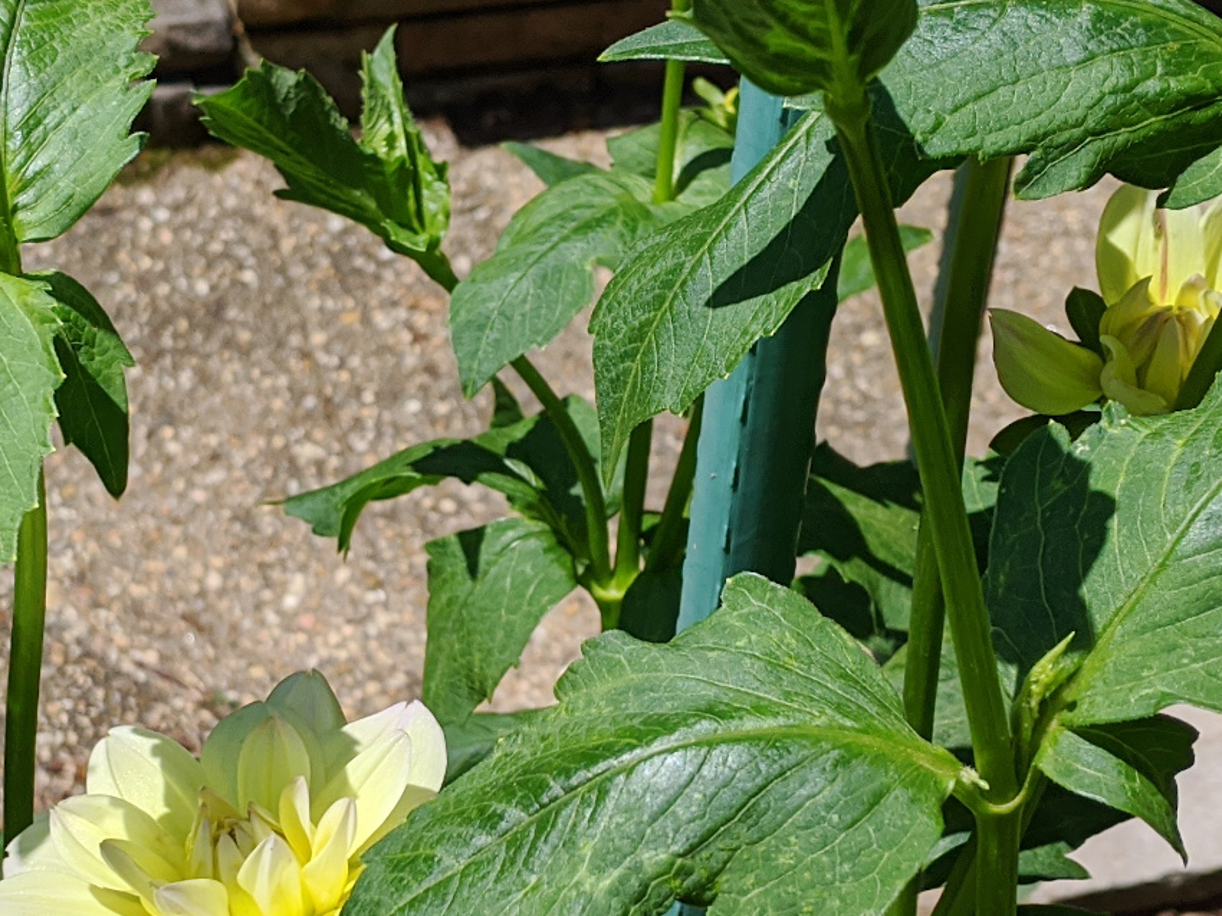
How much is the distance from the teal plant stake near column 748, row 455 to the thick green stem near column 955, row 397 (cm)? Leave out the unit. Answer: 10.3
